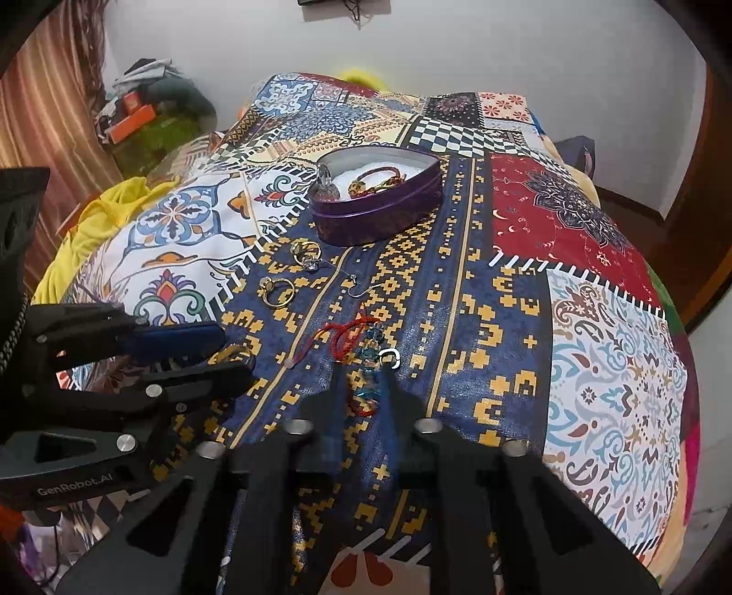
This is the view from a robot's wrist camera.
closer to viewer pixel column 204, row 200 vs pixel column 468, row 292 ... Pixel column 468, row 292.
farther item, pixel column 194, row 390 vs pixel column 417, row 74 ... Pixel column 417, row 74.
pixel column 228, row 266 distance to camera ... 18.2 cm.
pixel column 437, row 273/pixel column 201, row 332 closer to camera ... Pixel column 201, row 332.
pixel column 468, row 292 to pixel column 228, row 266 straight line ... 15.5 cm.
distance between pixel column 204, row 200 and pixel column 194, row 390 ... 19.7 cm.
